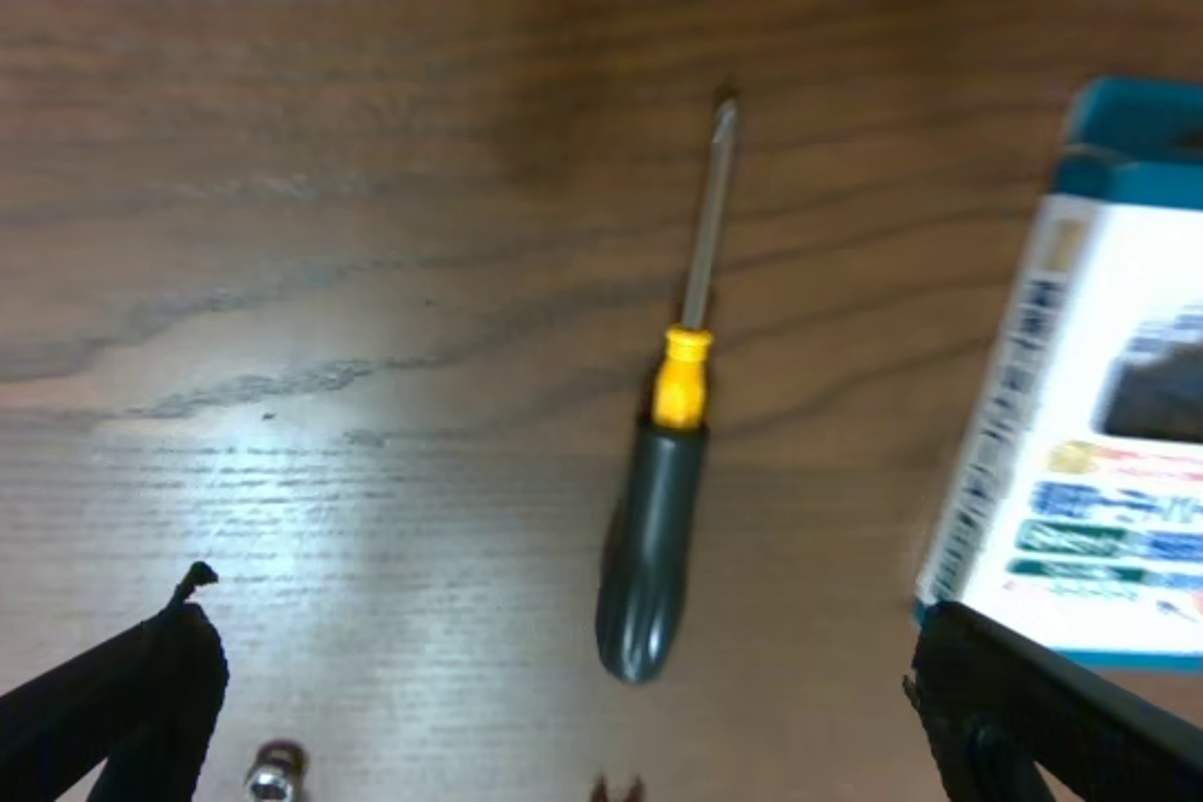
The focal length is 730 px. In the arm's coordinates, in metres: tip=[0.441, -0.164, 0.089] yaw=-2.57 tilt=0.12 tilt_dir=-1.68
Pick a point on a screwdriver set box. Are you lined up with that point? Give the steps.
Screwdriver set box: pixel (1110, 520)
Spot straight below the gripper: (534, 410)
Gap right in the image: about 0.142 m
Gap up in the image: about -0.023 m
Image right, in the arm's axes = (cos(yaw), sin(yaw)) = (cos(-2.57), sin(-2.57)) = (-0.841, -0.541)
Image up, in the arm's axes = (-sin(yaw), cos(yaw)) = (0.541, -0.841)
Move = gap right * image right + gap up * image up = 0.142 * (-0.841, -0.541) + (-0.023) * (0.541, -0.841) = (-0.132, -0.057) m
Target = tip + move = (0.441, -0.164) + (-0.132, -0.057) = (0.309, -0.221) m
Distance to move = sqrt((-0.132)^2 + (-0.057)^2) = 0.144 m
Lined up (within 0.02 m)? 0.144 >= 0.02, so no
